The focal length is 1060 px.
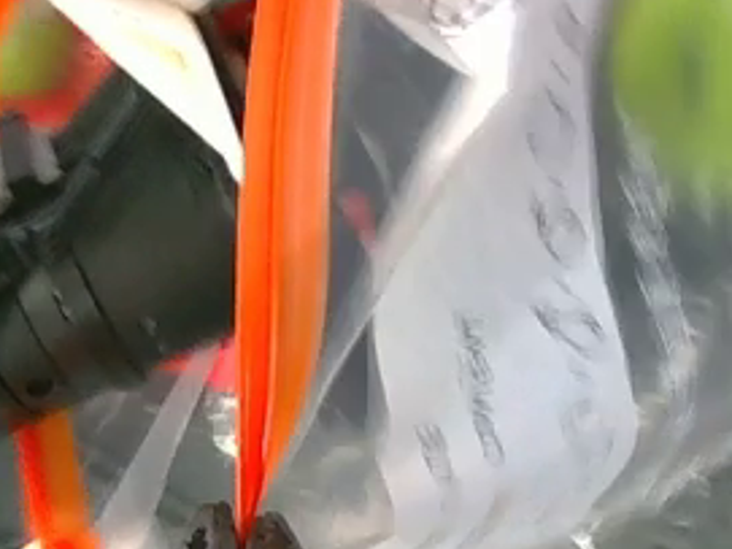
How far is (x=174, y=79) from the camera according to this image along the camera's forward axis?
0.537 feet

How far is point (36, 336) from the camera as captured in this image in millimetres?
211

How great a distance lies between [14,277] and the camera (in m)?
0.210

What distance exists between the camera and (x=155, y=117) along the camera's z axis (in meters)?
0.206

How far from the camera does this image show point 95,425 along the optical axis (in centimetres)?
48.1

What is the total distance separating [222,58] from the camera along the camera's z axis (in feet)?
0.548

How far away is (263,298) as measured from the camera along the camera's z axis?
138mm

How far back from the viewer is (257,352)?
0.137m
